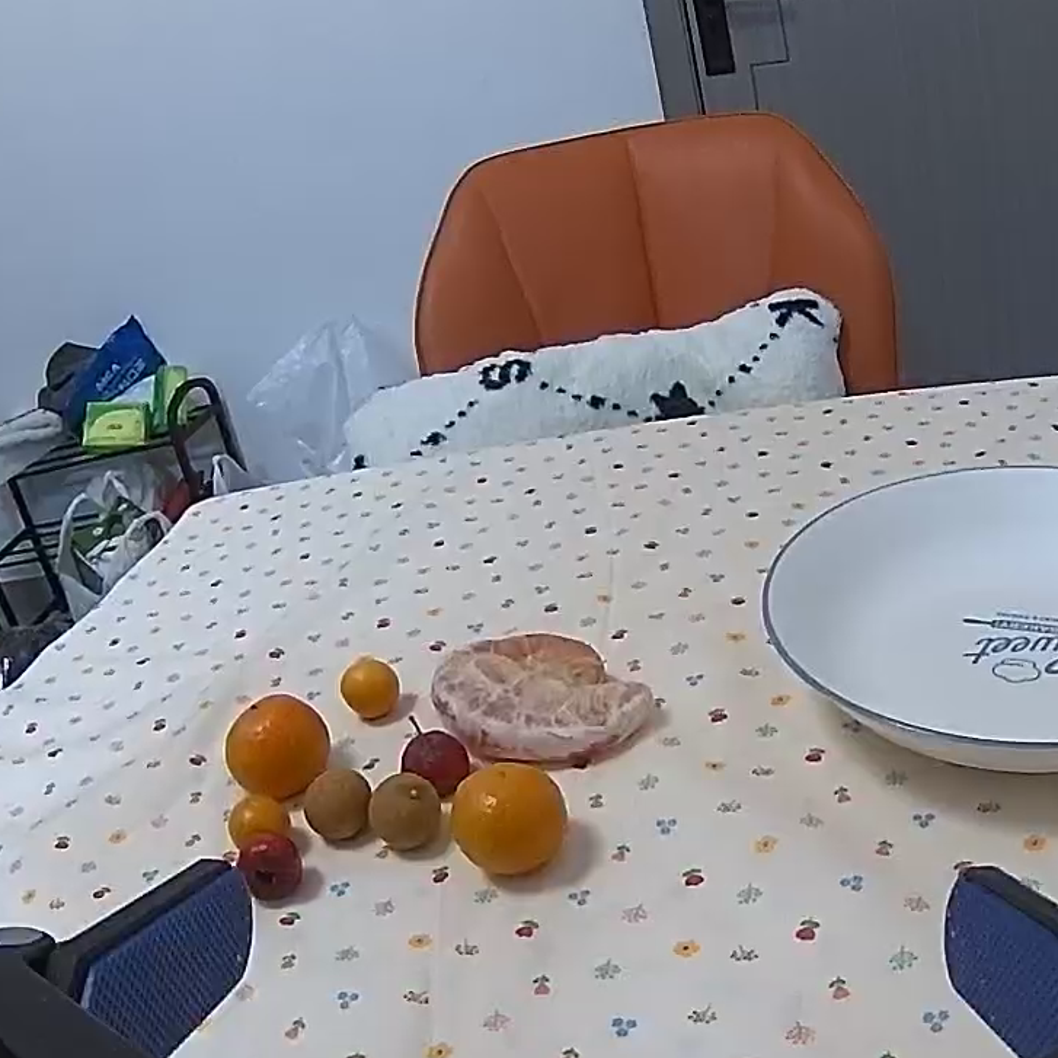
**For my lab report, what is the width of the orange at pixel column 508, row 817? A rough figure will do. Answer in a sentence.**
The real-world width of the orange at pixel column 508, row 817 is close to 4 cm.

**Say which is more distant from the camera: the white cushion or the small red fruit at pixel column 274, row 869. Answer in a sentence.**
Depth comparison of the white cushion and the small red fruit at pixel column 274, row 869: the farther is the white cushion.

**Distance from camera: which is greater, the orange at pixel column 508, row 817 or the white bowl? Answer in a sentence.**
Given the orange at pixel column 508, row 817 and the white bowl, the farther one from the lens is the white bowl.

